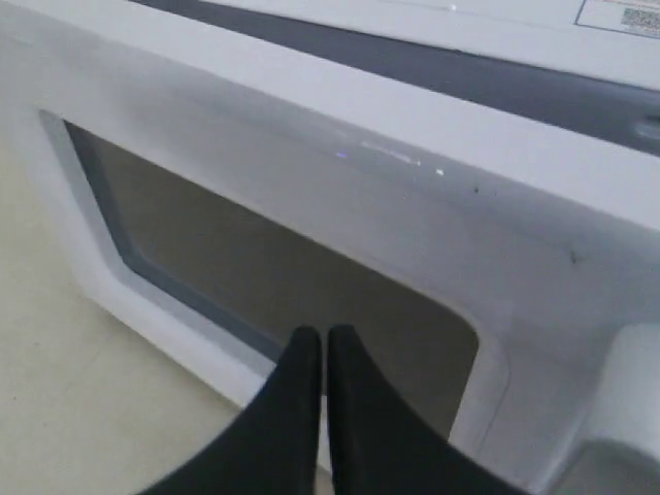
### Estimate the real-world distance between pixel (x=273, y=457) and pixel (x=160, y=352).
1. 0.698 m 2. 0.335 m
2

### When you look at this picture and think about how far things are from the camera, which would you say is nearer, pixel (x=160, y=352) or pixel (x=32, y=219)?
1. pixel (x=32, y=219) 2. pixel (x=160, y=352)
2

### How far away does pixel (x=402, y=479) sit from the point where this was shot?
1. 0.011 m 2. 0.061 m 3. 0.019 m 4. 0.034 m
2

